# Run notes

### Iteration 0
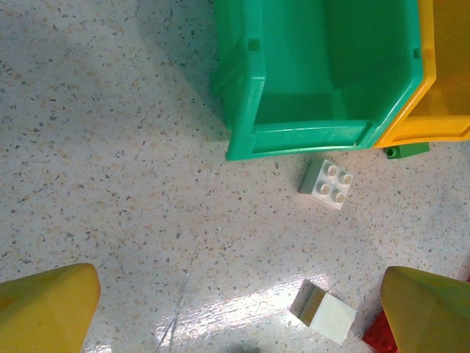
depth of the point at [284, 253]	9 inches

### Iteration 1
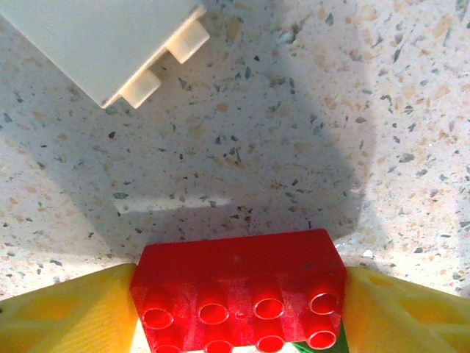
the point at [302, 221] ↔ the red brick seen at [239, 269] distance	1 inch
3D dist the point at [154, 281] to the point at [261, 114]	2 inches

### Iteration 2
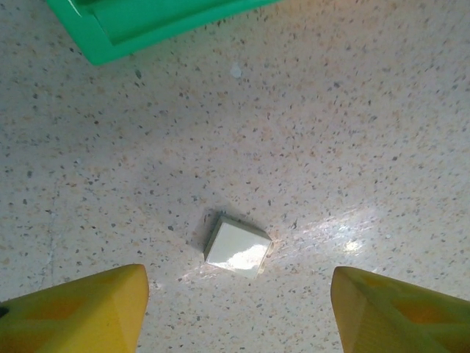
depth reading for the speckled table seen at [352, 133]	8 inches
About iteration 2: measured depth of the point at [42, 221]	7 inches

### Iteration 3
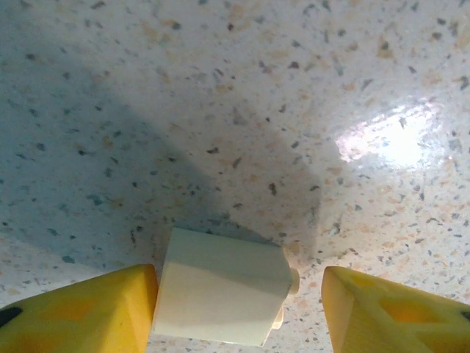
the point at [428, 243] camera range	4 inches
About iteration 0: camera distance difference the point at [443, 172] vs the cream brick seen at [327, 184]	3 inches
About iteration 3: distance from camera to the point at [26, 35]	3 inches
